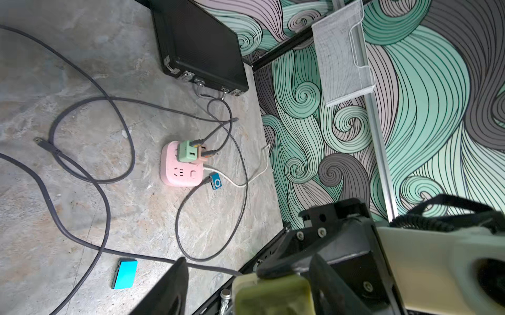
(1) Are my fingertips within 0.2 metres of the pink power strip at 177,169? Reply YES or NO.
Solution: NO
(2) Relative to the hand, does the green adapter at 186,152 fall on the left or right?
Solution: Left
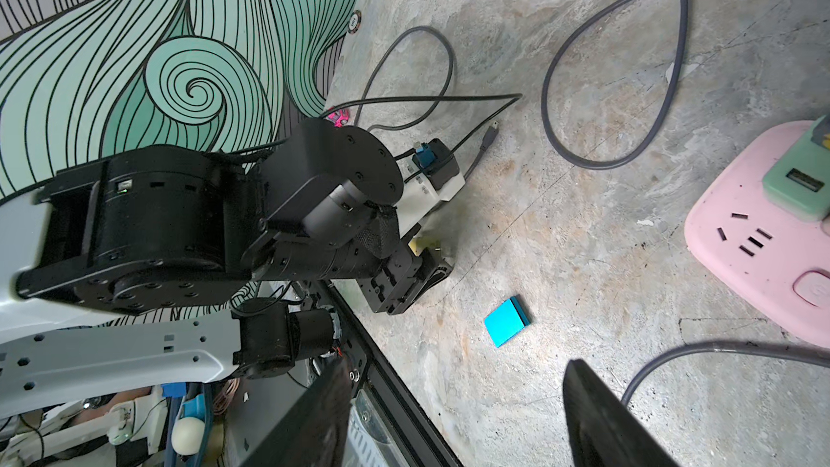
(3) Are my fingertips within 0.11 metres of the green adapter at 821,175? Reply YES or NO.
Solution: NO
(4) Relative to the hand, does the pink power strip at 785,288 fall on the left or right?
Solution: Right
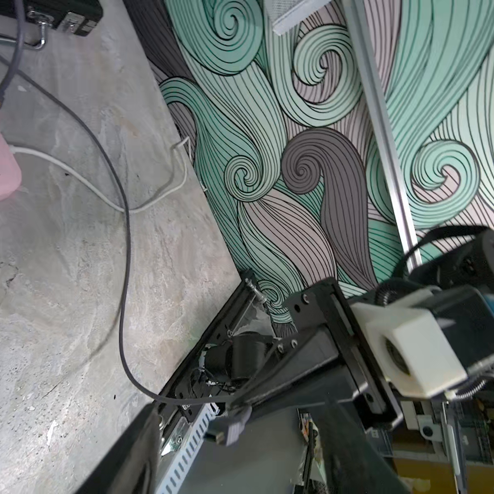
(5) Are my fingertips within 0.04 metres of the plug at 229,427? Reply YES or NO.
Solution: NO
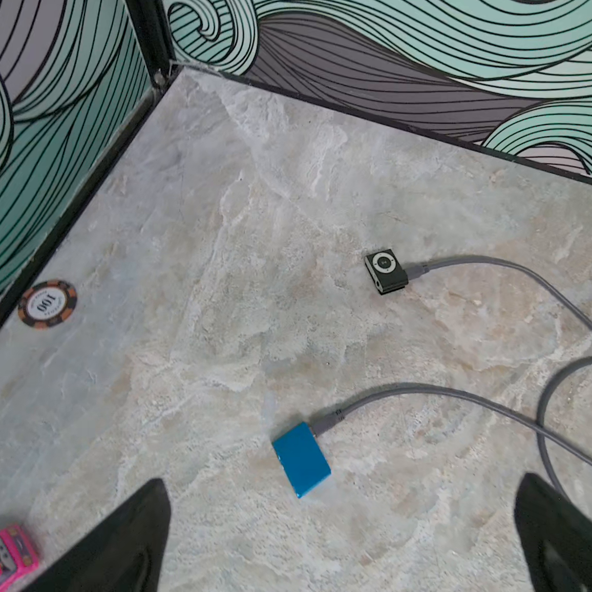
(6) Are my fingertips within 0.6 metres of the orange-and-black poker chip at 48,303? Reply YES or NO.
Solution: YES
